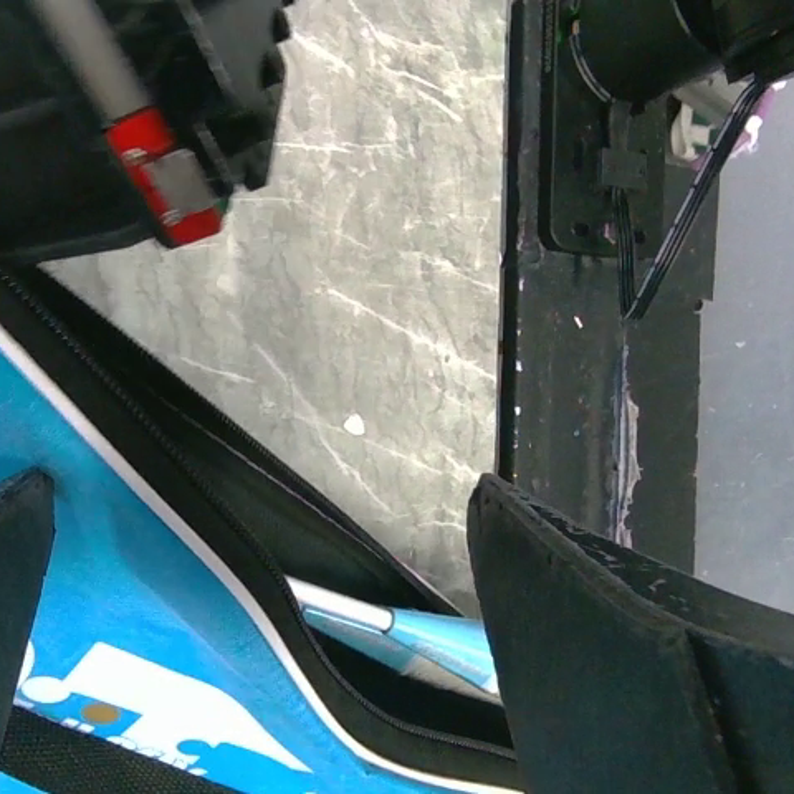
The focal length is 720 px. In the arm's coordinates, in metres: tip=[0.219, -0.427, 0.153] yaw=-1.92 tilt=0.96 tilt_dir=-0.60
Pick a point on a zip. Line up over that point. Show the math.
Zip: pixel (2, 273)
Going straight down, the gripper lands at: (157, 454)
Offset right in the image ~ -0.051 m
Offset up in the image ~ 0.040 m
Image right, in the arm's axes = (cos(yaw), sin(yaw)) = (cos(-1.92), sin(-1.92)) = (-0.342, -0.940)
Image up, in the arm's axes = (-sin(yaw), cos(yaw)) = (0.940, -0.342)
Move = offset right * image right + offset up * image up = -0.051 * (-0.342, -0.940) + 0.040 * (0.940, -0.342) = (0.055, 0.034) m
New position = tip + move = (0.219, -0.427) + (0.055, 0.034) = (0.274, -0.393) m
Length of the move = sqrt(0.055**2 + 0.034**2) = 0.065 m
Lined up already (within 0.02 m)? 0.065 >= 0.02, so no
